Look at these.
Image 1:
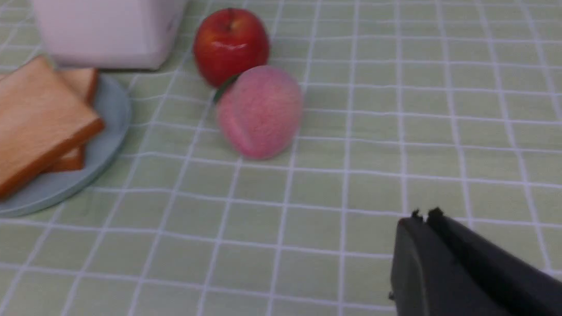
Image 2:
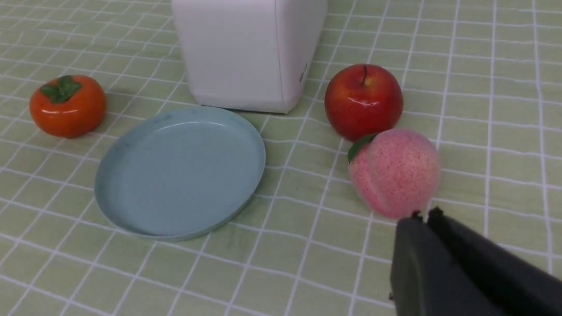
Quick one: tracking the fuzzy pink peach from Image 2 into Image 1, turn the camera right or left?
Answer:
left
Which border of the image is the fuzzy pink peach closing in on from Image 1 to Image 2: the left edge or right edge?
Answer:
right edge
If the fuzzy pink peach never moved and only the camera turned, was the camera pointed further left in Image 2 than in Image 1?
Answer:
yes
